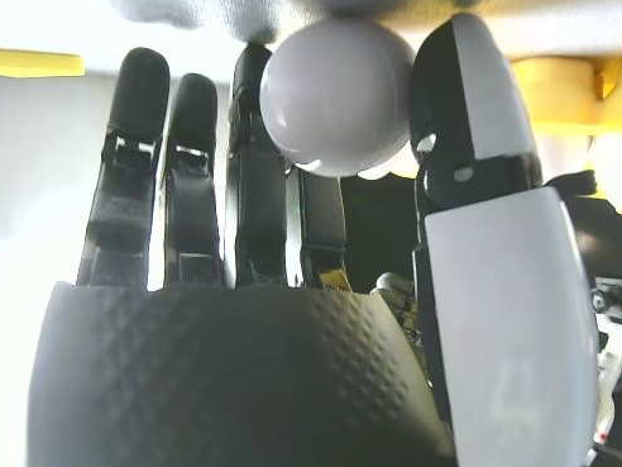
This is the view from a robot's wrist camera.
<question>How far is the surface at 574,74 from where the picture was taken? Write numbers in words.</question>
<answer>Thirteen centimetres</answer>
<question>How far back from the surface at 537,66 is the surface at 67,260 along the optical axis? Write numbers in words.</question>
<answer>Twenty-two centimetres</answer>
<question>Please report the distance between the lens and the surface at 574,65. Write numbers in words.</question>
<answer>Thirteen centimetres</answer>
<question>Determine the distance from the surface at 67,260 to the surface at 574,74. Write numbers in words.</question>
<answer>Thirty-seven centimetres</answer>
